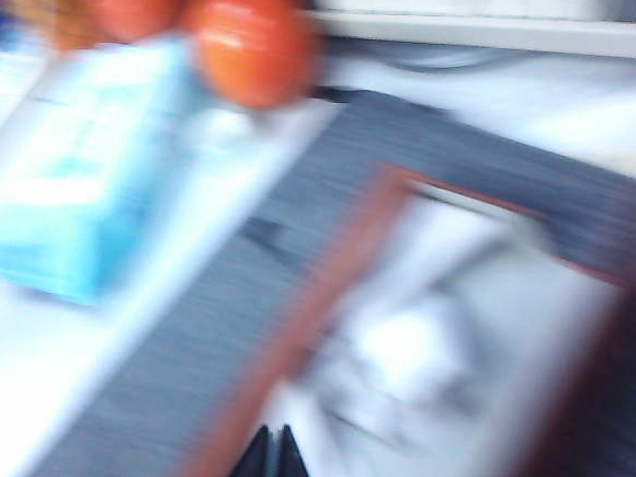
From where the picture was taken, the case at (426, 341) is about 16 cm away.
In this image, the depth of the spot at pixel (538, 143) is roughly 24 cm.
The z-distance from the camera to the spot at pixel (54, 69) is 53 cm.
From the lens, the spot at pixel (103, 250) is about 31 cm away.
In this photo, of the spot at pixel (151, 161) and the spot at pixel (298, 150), the one closer to the camera is the spot at pixel (298, 150).
Depth-wise, of the spot at pixel (233, 382) and the spot at pixel (82, 251), the nearer is the spot at pixel (233, 382).
The distance from the case at (426, 341) to the spot at pixel (538, 143) is 13 cm.
